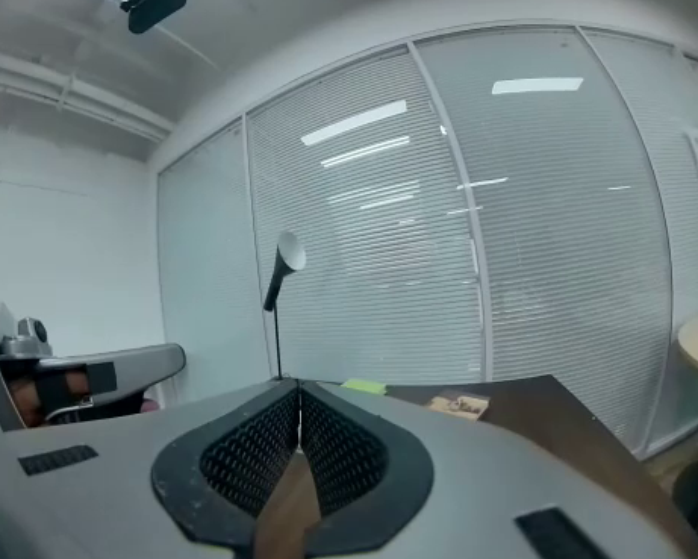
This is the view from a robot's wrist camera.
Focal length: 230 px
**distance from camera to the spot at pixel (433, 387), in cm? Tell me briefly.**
Close to 83.2 cm.

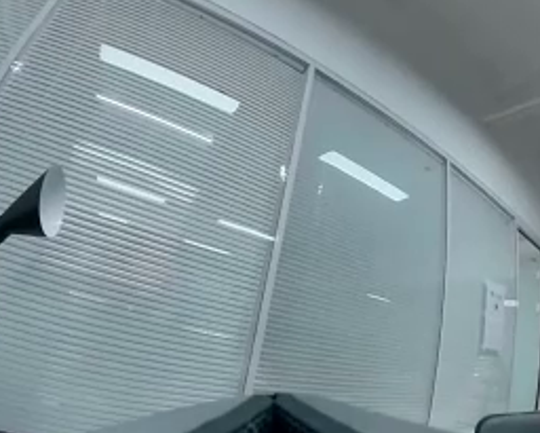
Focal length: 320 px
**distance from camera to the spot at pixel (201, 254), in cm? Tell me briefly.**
Close to 101.3 cm.

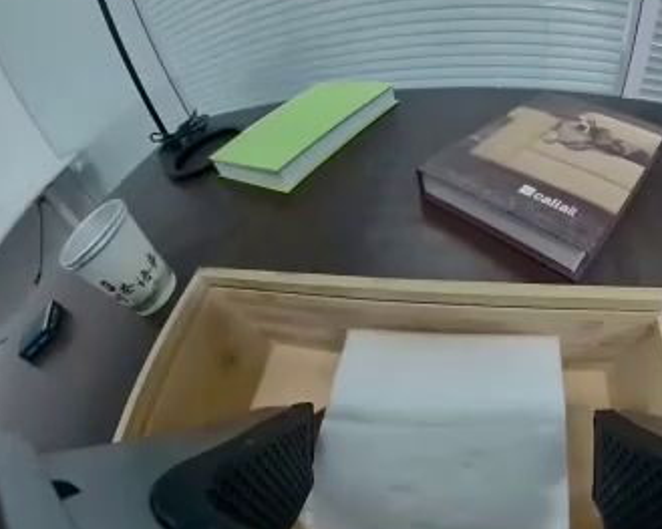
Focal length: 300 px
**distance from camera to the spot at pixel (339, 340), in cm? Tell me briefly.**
Close to 17.6 cm.

